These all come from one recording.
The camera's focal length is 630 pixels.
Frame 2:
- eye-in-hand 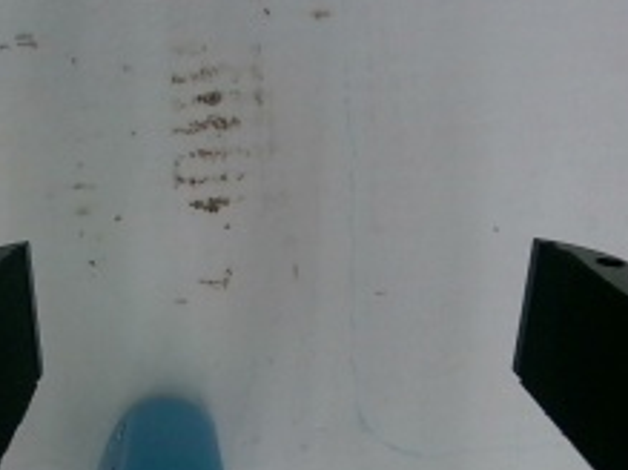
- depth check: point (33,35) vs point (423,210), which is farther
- Point (423,210).
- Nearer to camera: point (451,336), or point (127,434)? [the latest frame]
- Point (127,434).
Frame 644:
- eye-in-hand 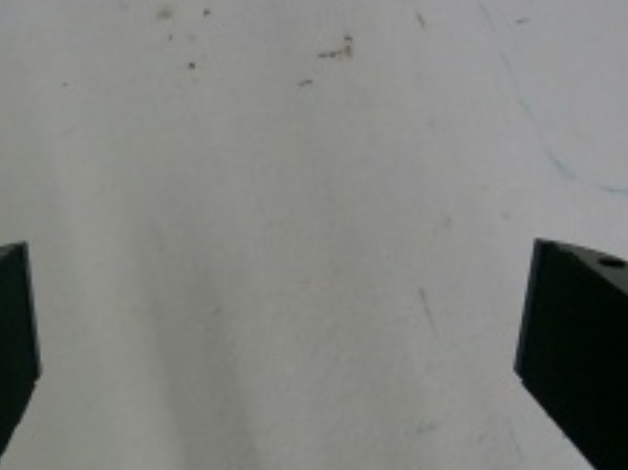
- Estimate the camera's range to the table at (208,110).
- 22 cm.
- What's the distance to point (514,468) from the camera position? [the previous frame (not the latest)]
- 30 cm.
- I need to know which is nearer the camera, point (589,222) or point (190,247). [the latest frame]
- Point (190,247).
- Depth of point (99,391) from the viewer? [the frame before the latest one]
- 26 cm.
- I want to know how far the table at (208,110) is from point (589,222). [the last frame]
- 14 cm.
